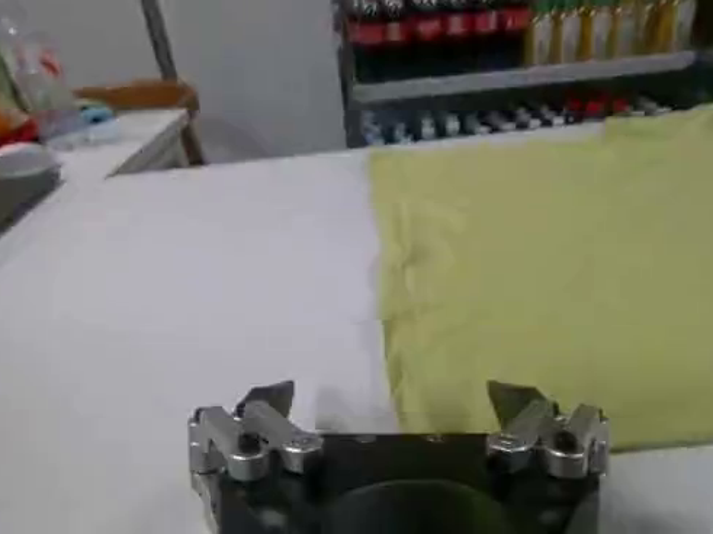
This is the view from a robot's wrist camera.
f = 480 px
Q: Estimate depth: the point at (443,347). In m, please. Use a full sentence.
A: Measured from the camera, the point at (443,347) is 0.273 meters away.
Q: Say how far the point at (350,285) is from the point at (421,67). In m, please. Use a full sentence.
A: The distance from the point at (350,285) to the point at (421,67) is 1.071 meters.
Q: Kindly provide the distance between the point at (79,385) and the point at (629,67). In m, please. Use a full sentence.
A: Measured in 3D, the distance from the point at (79,385) to the point at (629,67) is 1.403 meters.
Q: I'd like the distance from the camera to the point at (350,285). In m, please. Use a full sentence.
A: The point at (350,285) has a depth from the camera of 0.340 meters.
